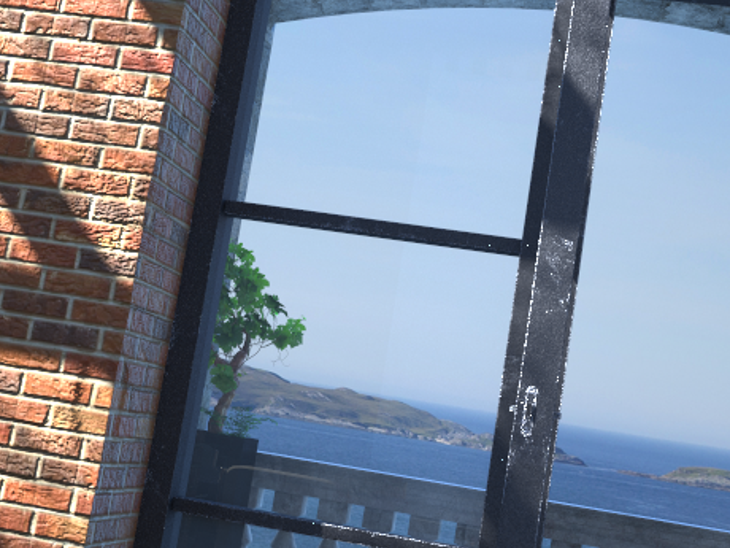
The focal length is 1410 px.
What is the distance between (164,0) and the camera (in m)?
3.59

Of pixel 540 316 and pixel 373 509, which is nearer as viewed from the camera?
pixel 540 316

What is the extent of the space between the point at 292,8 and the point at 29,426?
4.65ft

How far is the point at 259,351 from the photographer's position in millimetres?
3921

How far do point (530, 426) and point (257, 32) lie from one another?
162 cm

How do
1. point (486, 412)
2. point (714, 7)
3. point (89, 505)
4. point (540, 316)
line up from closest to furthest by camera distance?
point (540, 316) → point (89, 505) → point (486, 412) → point (714, 7)

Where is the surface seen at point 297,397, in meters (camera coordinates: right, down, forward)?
(-0.19, 0.34, 3.89)

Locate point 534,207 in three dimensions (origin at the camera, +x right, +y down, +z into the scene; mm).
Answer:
(452, -179, 3780)

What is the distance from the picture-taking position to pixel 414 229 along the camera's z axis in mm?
3865

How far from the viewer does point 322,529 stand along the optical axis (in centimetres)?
379

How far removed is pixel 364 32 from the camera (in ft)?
13.1

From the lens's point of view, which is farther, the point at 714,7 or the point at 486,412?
the point at 714,7

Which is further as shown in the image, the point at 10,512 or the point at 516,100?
the point at 516,100

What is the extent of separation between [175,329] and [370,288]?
1.81ft

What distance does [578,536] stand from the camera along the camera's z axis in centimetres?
698

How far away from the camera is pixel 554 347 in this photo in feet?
9.76

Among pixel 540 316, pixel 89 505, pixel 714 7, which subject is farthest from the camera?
pixel 714 7

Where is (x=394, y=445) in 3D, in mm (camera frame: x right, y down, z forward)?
(78, 463, 3830)

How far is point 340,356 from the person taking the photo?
389cm

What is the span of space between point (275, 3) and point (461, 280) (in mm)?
973

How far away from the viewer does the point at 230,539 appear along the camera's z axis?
3.86 metres

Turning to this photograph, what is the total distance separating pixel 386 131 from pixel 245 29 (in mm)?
497

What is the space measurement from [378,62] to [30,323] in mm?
1227
